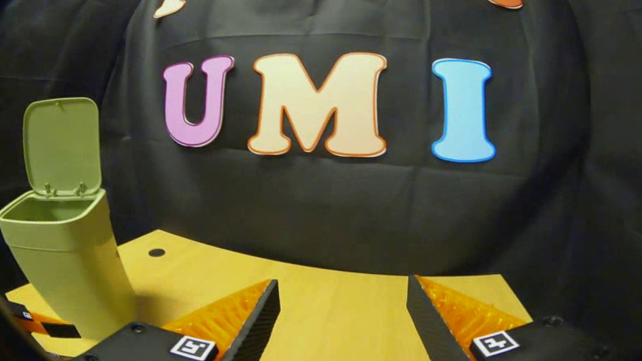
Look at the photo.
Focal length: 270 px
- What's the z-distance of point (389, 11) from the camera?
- about 56.8 centimeters
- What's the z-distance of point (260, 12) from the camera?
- about 63.3 centimeters
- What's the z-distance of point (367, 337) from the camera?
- about 40.3 centimeters
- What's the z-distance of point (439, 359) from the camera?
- about 7.7 centimeters
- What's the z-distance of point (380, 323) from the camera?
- about 44.6 centimeters
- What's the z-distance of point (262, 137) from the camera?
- about 65.6 centimeters
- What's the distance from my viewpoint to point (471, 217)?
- about 57.7 centimeters
